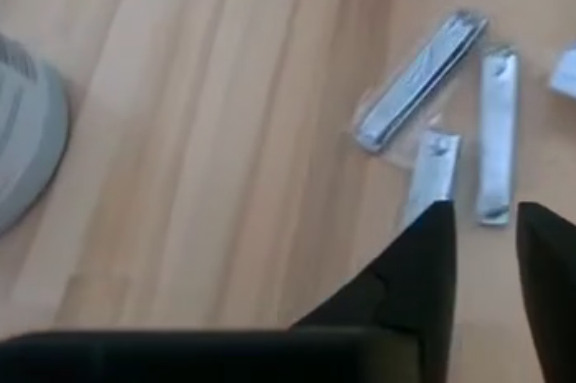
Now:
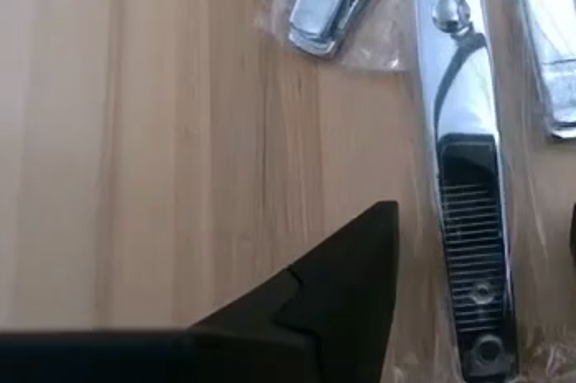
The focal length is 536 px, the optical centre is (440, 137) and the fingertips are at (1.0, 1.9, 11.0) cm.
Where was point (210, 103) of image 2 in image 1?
[309, 164]
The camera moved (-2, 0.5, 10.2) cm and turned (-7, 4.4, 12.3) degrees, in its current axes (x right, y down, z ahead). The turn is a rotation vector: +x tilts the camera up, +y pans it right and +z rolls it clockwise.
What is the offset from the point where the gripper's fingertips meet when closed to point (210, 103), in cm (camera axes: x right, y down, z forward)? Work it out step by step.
Same point in image 1: (309, 164)
Lens distortion: small
With the camera's turn undone = (309, 164) rotated by (7, -4.4, -12.3) degrees = (267, 131)
Disparity in x = 267 - 210 = 57 px
Pixels from centre = 267 - 440 = -173 px
Depth = (focal length * move right - pixels from centre * move ahead) / disparity = (536 * (-2) - (-173) * 10.2) / 57 = (-1072 - (-1764.6)) / 57 = 692.6 / 57 = 12.2 cm
Right of the camera = (x - centre x) * depth / focal length = (210 - 440) * 12.2 / 536 = -5.2 cm
Down from the camera = (y - centre y) * depth / focal length = (103 - 137) * 12.2 / 536 = -0.8 cm
Offset = (right, down, depth) - fingertips = (-5.2, -0.8, 12.2) - (1.0, 1.9, 11.0) = (-6.2, -2.7, 1.2) cm
Would the fingertips close on that exact spot? no
